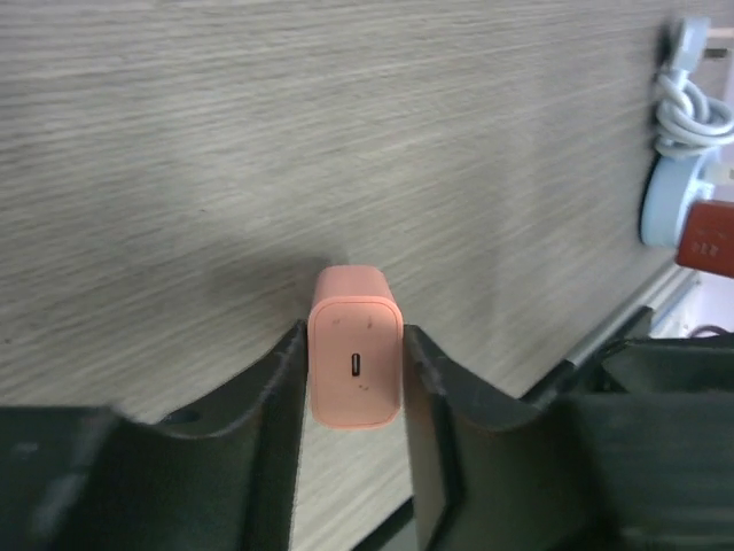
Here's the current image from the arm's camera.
(1) Compute the depth of the pink plug seen at 356,365 in camera coordinates.
Solution: Approx. 134 millimeters.
(2) how far is the spot at 410,71 from the pink plug seen at 356,365 in real life
Solution: Approx. 119 millimeters.
(3) Less than 130 millimeters from the camera: is that where the spot at 320,208 is? (yes/no)
Solution: No.
